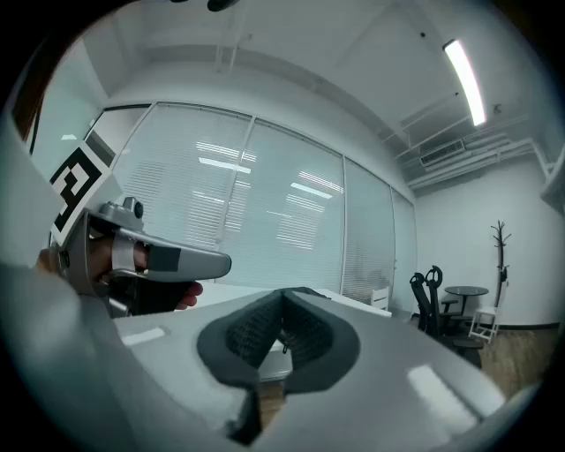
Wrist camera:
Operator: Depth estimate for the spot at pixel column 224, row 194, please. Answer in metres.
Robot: Maybe 0.913 m.
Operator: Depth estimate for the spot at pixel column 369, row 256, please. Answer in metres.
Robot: Maybe 1.364 m.
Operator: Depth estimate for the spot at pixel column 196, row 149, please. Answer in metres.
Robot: Maybe 0.878 m.
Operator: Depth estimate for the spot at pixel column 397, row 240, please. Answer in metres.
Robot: Maybe 1.669 m.
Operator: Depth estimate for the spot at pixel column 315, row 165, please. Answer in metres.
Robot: Maybe 1.280 m.
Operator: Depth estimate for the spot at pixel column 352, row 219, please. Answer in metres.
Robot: Maybe 1.338 m.
